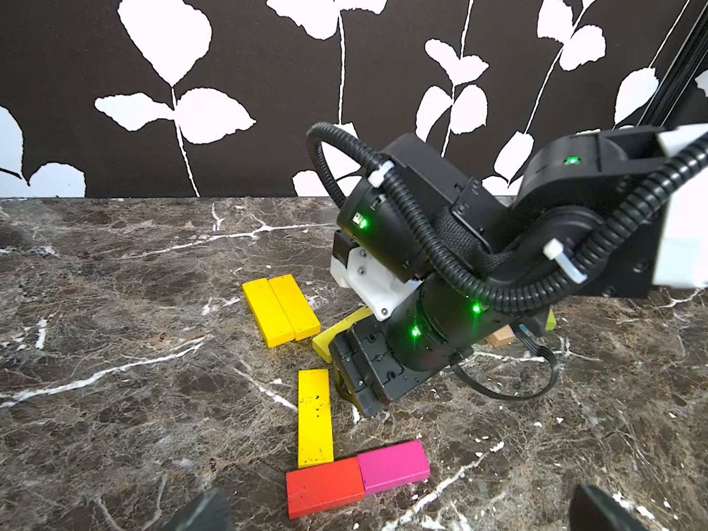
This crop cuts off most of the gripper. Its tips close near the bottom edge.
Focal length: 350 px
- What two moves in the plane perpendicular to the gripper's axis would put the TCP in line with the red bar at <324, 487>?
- Left by 2.2in, down by 6.4in.
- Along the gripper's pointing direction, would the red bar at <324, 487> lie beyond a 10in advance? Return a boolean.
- False
